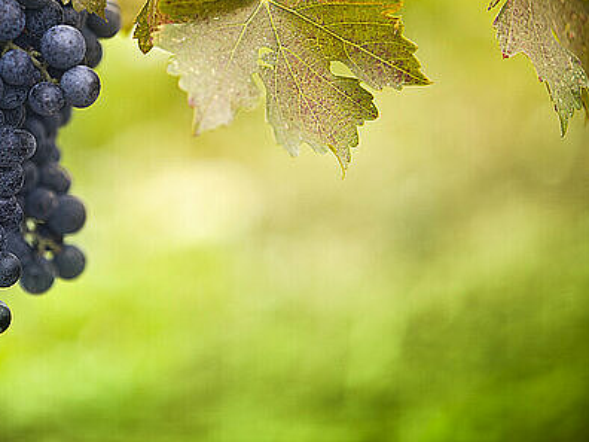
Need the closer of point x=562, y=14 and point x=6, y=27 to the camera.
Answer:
point x=6, y=27
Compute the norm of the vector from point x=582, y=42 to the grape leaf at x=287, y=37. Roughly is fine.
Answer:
131 mm
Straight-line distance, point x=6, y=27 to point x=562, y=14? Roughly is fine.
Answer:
221 mm
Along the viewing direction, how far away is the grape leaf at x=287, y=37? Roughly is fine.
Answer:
402 mm
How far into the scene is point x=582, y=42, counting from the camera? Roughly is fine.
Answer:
450 mm
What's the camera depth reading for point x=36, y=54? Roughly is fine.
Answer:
398 mm
